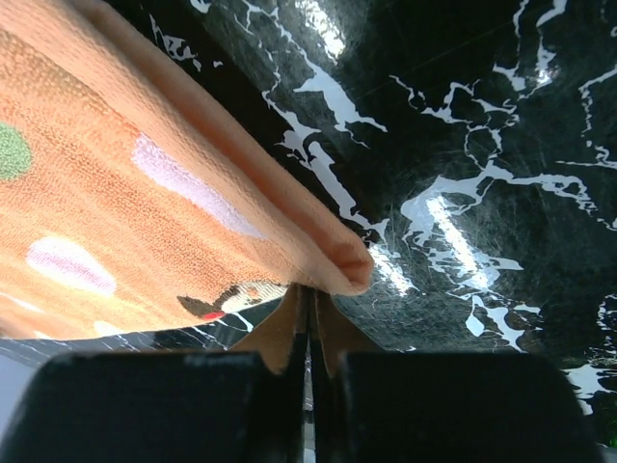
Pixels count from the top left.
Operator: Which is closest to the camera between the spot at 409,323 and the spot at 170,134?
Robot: the spot at 170,134
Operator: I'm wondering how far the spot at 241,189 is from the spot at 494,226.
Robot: 6.9 centimetres
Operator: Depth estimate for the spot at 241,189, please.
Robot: 10.0 centimetres
